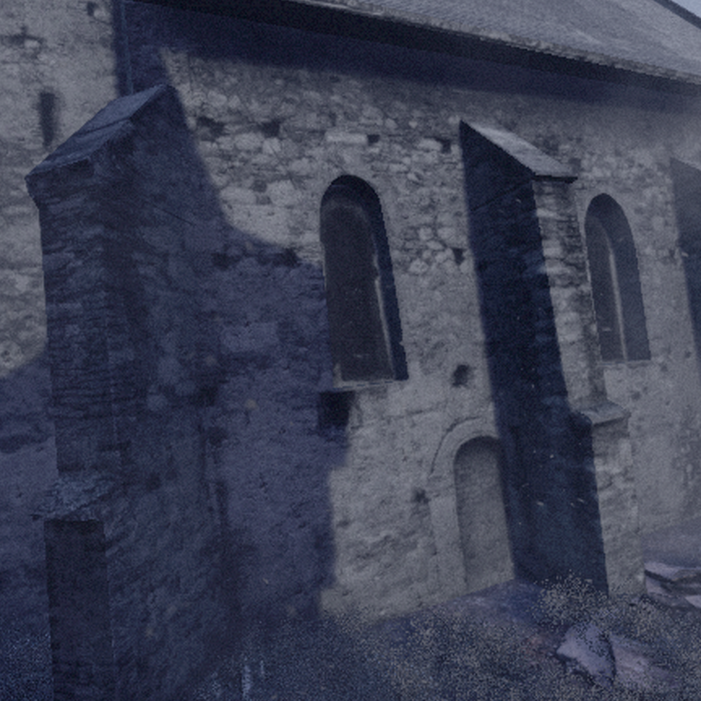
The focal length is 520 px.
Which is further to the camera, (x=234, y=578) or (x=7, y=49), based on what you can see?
(x=7, y=49)

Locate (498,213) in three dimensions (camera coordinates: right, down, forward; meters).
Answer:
(1.90, -1.75, 6.62)

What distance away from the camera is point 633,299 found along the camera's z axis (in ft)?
27.7

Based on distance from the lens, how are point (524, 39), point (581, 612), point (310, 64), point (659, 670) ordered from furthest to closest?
point (524, 39) > point (310, 64) > point (581, 612) > point (659, 670)

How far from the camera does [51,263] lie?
447 cm

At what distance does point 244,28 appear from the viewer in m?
6.06

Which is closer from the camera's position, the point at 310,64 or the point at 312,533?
the point at 312,533

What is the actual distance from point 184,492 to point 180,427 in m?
0.62

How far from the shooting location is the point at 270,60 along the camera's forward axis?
6.16 meters

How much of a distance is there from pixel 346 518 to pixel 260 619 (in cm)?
140

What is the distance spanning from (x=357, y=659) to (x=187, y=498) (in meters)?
2.24

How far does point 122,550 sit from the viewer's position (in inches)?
164

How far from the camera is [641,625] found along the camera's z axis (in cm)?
481

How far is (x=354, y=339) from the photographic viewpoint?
6660 millimetres

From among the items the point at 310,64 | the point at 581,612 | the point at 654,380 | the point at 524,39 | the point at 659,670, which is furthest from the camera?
the point at 654,380

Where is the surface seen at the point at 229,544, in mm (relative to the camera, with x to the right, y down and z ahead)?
(-1286, 2070, 5545)

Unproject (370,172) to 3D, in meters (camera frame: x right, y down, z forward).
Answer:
(0.26, -2.24, 6.56)

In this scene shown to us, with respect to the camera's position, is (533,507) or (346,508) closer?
(346,508)

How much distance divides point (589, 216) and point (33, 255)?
843cm

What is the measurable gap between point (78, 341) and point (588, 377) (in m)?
5.34

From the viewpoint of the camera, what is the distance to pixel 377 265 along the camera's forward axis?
270 inches

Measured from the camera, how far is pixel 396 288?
6575mm

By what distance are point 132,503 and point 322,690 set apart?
2270 mm
